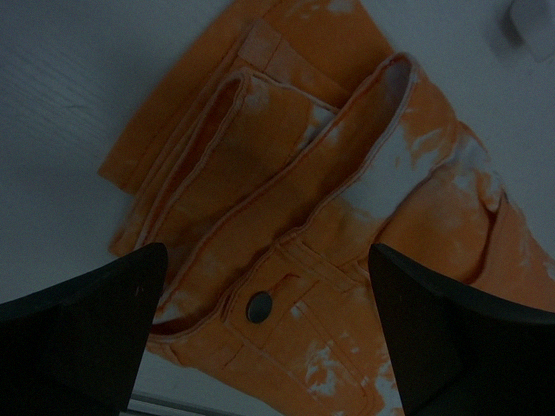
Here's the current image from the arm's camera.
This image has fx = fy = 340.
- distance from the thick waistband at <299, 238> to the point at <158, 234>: 7cm
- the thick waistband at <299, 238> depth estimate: 17cm
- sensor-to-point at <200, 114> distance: 15cm
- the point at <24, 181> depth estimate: 16cm
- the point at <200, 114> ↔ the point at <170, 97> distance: 2cm
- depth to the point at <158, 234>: 16cm
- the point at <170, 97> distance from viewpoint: 16cm
